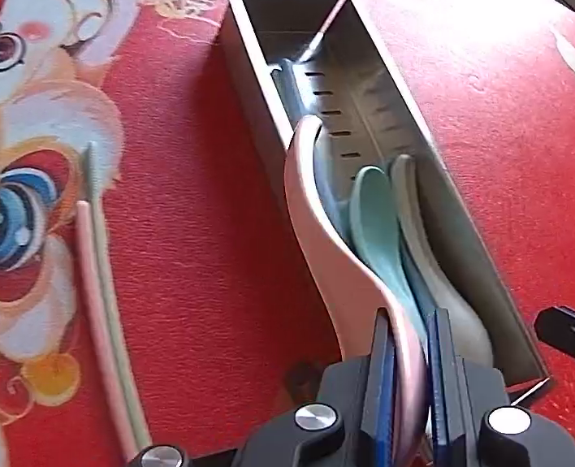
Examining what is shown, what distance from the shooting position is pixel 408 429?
0.337 feet

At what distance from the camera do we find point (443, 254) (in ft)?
0.90

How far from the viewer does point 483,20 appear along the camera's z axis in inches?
17.59

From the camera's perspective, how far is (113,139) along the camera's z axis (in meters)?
0.25

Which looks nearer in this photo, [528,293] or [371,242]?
[371,242]

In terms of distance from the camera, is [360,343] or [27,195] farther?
[27,195]

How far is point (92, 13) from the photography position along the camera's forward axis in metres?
0.27

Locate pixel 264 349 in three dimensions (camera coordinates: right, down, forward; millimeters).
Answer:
(-12, 54, 232)

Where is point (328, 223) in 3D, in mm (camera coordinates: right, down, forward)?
(11, -3, 139)

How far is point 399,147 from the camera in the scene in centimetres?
29.3

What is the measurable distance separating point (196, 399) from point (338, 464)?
0.15 metres

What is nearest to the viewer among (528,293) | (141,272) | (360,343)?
(360,343)

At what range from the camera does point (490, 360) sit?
245 millimetres

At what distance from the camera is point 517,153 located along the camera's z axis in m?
0.37

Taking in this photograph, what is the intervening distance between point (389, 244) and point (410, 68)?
166mm

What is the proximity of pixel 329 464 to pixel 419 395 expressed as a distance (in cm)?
3.7

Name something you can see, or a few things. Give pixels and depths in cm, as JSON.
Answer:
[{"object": "pink spoon", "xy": [331, 239], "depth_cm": 13.7}]

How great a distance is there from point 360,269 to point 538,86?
1.338 feet
